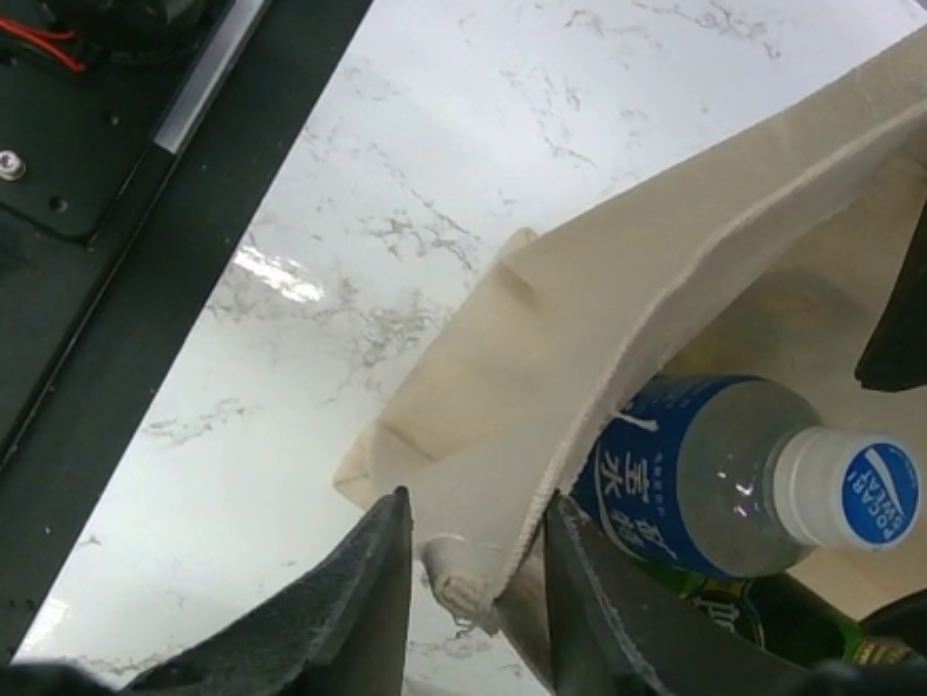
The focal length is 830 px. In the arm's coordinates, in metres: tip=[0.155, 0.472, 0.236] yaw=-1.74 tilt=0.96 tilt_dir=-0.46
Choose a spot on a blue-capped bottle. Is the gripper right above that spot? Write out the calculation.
Blue-capped bottle: at (718, 476)
Going straight down, the gripper lands at: (284, 473)
Offset right in the picture ≈ 0.090 m
Offset up in the picture ≈ 0.004 m
Picture right, in the arm's axes = (cos(yaw), sin(yaw)) = (cos(-1.74), sin(-1.74)) = (-0.168, -0.986)
Picture up, in the arm's axes = (-sin(yaw), cos(yaw)) = (0.986, -0.168)
Move = offset right × picture right + offset up × picture up = 0.090 × (-0.168, -0.986) + 0.004 × (0.986, -0.168) = (-0.011, -0.089) m
New position = tip + move = (0.155, 0.472) + (-0.011, -0.089) = (0.144, 0.383) m
Length of the move = √((-0.011)² + (-0.089)²) = 0.090 m
Lined up (within 0.02 m)? 0.090 ≥ 0.02, so no
